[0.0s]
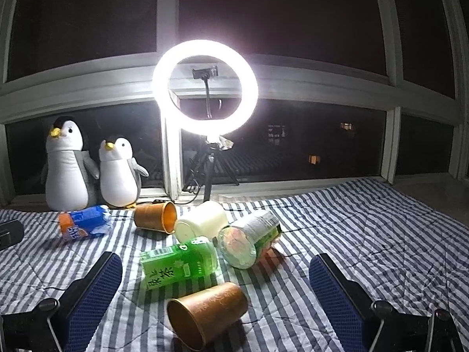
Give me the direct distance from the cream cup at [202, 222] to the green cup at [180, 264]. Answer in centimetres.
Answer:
12.2
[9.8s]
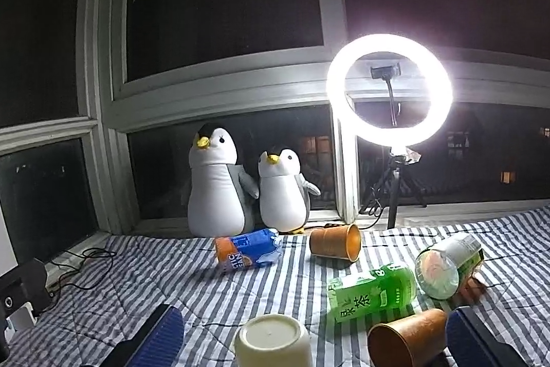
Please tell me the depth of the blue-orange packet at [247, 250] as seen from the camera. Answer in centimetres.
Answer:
59.7
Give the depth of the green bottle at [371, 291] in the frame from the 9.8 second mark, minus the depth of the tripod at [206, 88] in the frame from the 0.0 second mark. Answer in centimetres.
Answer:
-18.6
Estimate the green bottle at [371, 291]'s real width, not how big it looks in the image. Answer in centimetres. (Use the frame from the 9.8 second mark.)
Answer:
6.3
